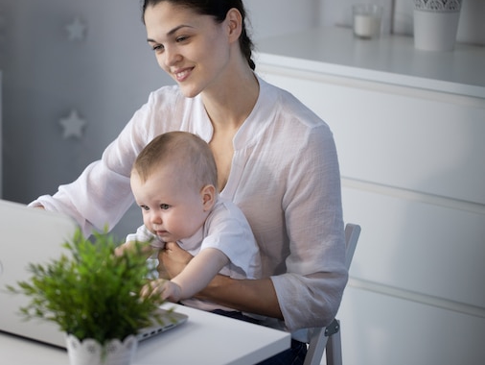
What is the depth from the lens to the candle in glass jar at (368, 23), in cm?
444.7
